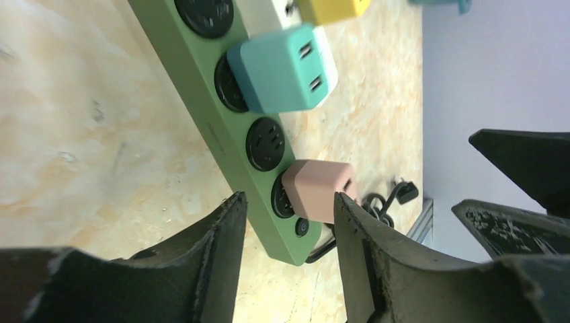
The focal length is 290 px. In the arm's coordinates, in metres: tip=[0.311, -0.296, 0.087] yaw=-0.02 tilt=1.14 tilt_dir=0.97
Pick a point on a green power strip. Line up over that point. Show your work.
Green power strip: pixel (242, 134)
Spot straight below the gripper: (207, 189)
Offset right in the picture ≈ 0.004 m
Offset up in the picture ≈ 0.036 m
Picture right, in the arm's axes = (cos(yaw), sin(yaw)) = (cos(-0.02), sin(-0.02)) = (1.000, -0.020)
Picture up, in the arm's axes = (-sin(yaw), cos(yaw)) = (0.020, 1.000)
Move = offset right * picture right + offset up * picture up = 0.004 * (1.000, -0.020) + 0.036 * (0.020, 1.000) = (0.005, 0.036) m
New position = tip + move = (0.311, -0.296) + (0.005, 0.036) = (0.316, -0.260) m
Distance to move = sqrt(0.005^2 + 0.036^2) = 0.036 m
Already lined up (within 0.02 m)? 0.036 >= 0.02, so no
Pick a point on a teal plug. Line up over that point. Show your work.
Teal plug: pixel (275, 62)
Spot straight below the gripper: (207, 189)
Offset right in the picture ≈ -0.010 m (measured in the arm's xy plane; from this camera angle, the point appears right of the landing spot)
Offset up in the picture ≈ 0.068 m
Picture right, in the arm's axes = (cos(yaw), sin(yaw)) = (cos(-0.02), sin(-0.02)) = (1.000, -0.020)
Picture up, in the arm's axes = (-sin(yaw), cos(yaw)) = (0.020, 1.000)
Move = offset right * picture right + offset up * picture up = -0.010 * (1.000, -0.020) + 0.068 * (0.020, 1.000) = (-0.009, 0.068) m
New position = tip + move = (0.311, -0.296) + (-0.009, 0.068) = (0.302, -0.228) m
Distance to move = sqrt((-0.009)^2 + 0.068^2) = 0.069 m
Already lined up (within 0.02 m)? 0.069 >= 0.02, so no
